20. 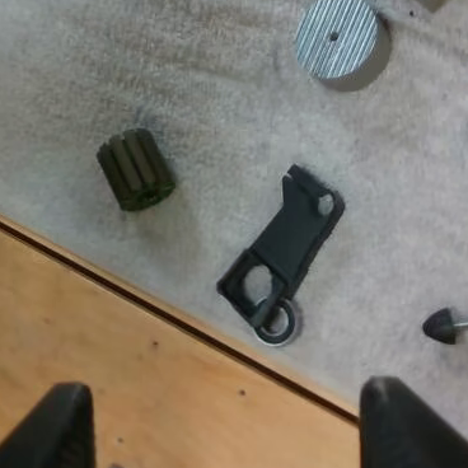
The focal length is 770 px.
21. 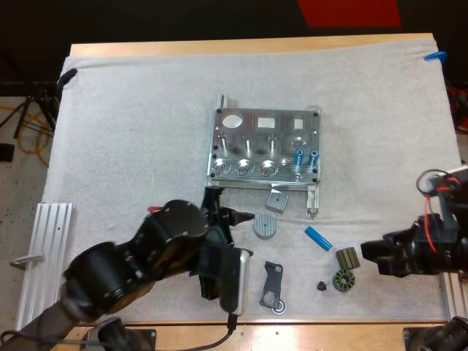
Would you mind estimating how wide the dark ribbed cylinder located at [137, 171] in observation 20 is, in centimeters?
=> 3.9
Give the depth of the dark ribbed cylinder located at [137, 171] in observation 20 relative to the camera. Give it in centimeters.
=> 49.3
